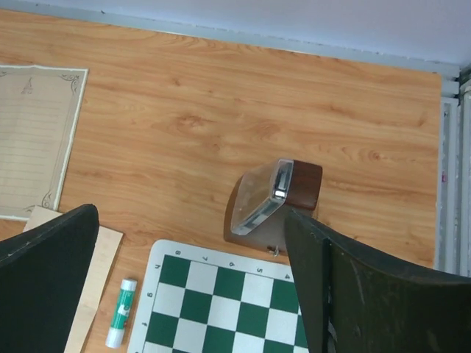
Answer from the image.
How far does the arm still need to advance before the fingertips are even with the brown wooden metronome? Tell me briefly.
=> 6.9 centimeters forward.
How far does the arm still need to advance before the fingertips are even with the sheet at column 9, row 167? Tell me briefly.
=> 23.3 centimeters forward.
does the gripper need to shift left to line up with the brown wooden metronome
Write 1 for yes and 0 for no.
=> 0
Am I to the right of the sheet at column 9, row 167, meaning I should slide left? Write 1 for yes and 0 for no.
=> 1
